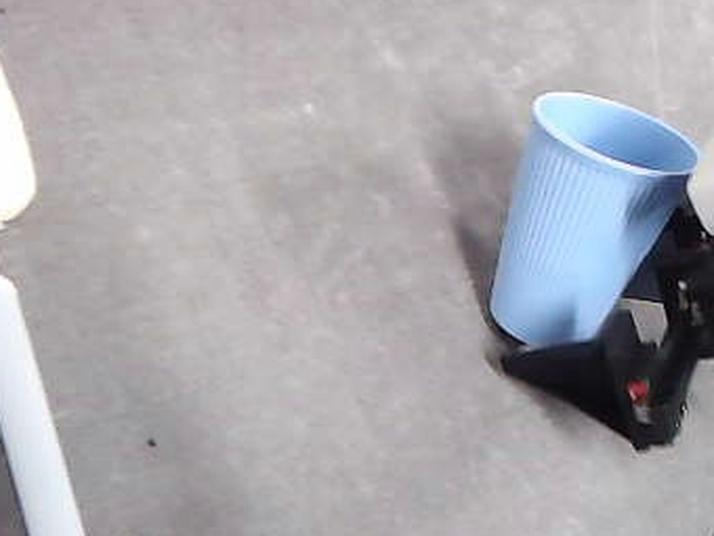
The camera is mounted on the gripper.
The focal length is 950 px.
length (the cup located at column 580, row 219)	12.2 cm
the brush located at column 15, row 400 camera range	37.0 cm
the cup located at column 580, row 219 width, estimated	7.0 cm
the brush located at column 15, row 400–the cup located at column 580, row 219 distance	24.9 cm
